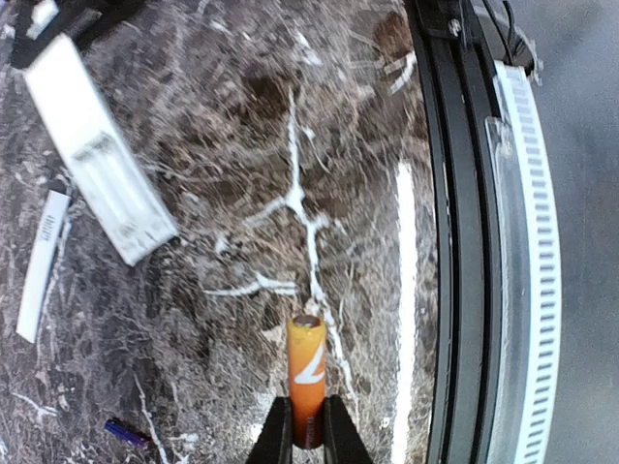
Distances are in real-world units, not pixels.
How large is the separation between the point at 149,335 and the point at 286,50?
0.279 meters

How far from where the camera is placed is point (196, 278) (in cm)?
24.6

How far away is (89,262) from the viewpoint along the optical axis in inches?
9.79

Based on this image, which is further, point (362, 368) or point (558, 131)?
point (558, 131)

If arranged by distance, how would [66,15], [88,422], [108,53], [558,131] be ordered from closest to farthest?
[66,15] < [88,422] < [558,131] < [108,53]

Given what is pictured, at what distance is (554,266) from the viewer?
9.50 inches

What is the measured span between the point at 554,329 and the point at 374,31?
328 mm

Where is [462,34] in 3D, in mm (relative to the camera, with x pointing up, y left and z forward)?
(204, -159, 277)

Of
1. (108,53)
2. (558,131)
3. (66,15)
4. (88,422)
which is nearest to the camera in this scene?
(66,15)

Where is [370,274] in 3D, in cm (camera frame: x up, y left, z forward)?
(-3.2, -4.6, 24.5)

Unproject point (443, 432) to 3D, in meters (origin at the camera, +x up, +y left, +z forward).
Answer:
(-0.163, -0.110, 0.223)

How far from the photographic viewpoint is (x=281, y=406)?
3.26 inches

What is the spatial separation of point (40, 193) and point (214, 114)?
7.98 inches

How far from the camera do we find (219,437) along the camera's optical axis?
22.4 centimetres

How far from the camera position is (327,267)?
9.71 inches

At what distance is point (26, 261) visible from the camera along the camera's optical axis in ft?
0.817

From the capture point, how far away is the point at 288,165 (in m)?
0.261

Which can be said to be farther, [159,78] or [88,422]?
[159,78]

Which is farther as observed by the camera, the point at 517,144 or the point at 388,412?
the point at 517,144

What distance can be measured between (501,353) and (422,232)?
0.123 m

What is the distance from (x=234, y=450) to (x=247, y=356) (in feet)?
0.273

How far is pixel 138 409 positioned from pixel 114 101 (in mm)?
290

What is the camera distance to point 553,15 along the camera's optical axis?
0.294 metres
